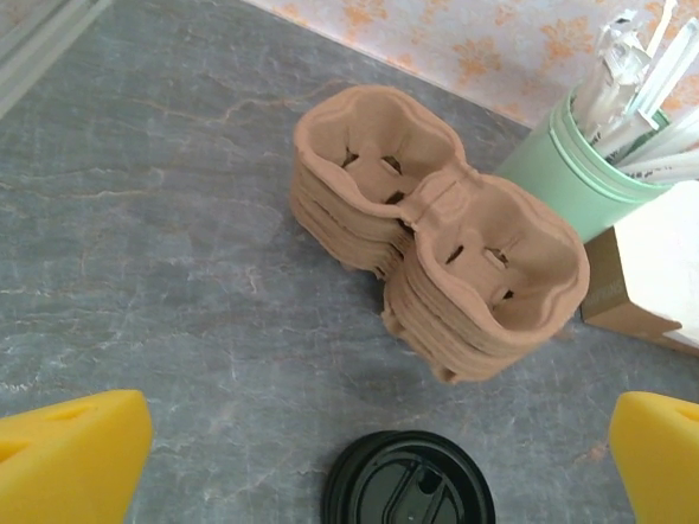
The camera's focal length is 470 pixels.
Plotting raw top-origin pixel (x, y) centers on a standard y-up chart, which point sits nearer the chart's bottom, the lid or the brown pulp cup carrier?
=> The brown pulp cup carrier
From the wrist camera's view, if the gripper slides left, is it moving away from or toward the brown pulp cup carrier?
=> Away from
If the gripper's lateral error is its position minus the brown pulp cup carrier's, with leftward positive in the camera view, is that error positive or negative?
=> Positive
